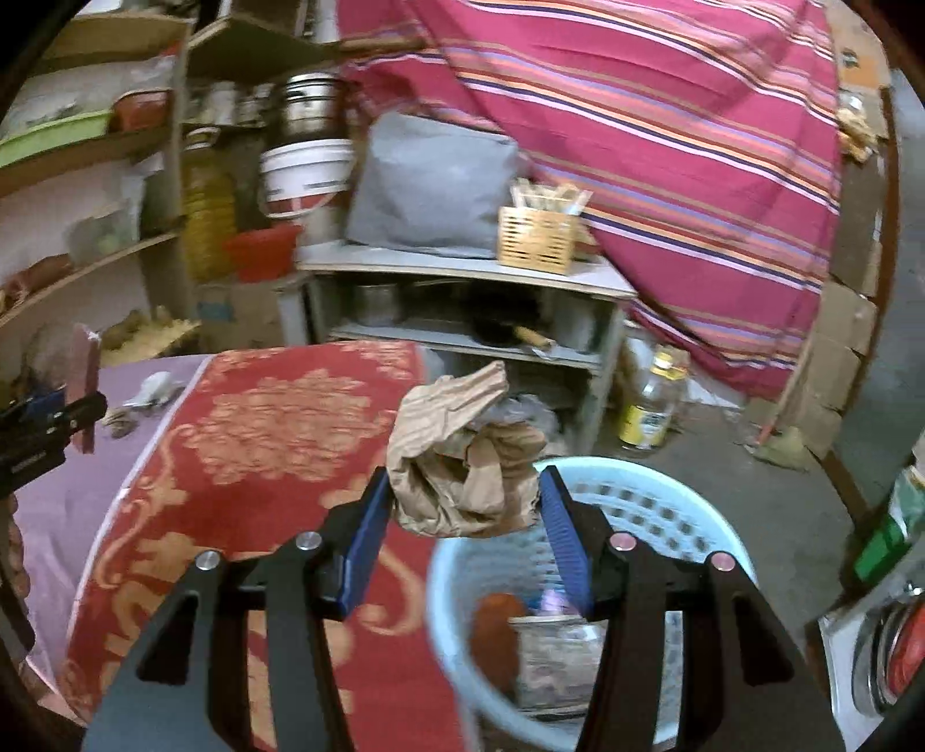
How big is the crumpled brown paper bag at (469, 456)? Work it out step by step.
Real size: about 5.3 cm
Edges: (453, 377), (485, 536)
Size in the image = sqrt((485 - 453)^2 + (536 - 377)^2) = 162 px
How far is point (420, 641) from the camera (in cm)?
17.6
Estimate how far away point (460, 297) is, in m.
1.07
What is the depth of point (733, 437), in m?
1.09
